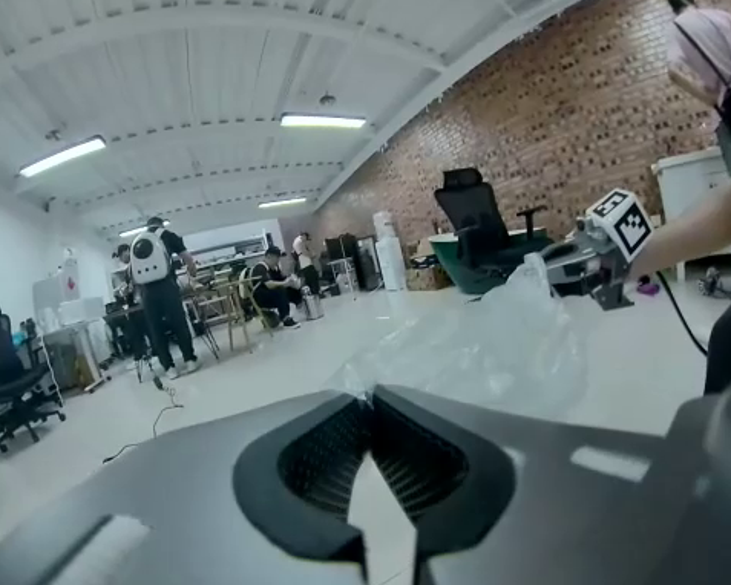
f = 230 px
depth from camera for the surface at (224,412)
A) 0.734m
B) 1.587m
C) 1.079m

C

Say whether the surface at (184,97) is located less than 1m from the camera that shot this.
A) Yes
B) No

B

